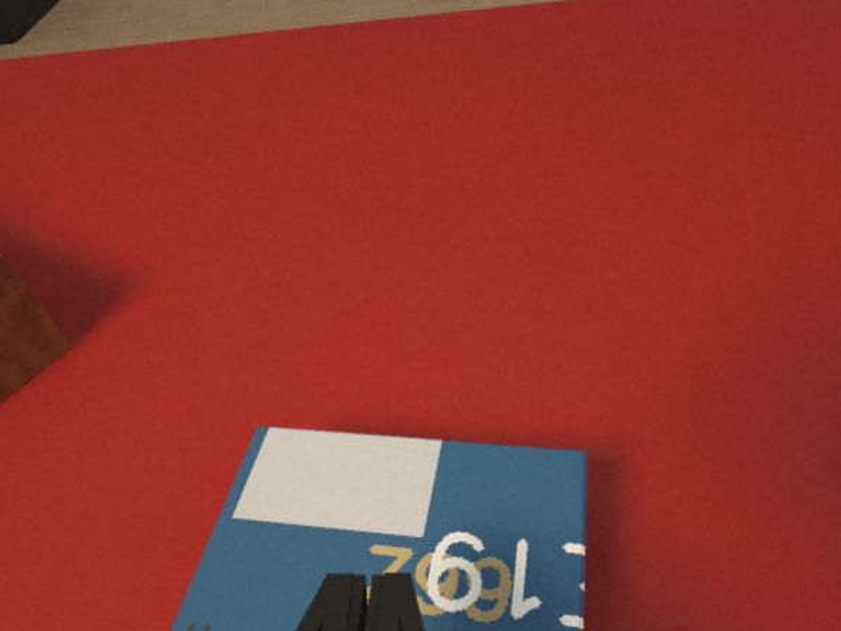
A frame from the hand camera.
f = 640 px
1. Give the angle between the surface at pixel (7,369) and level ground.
Roughly 90°.
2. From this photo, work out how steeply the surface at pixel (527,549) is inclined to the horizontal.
Roughly 0°.
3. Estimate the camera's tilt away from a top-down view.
Roughly 47°.
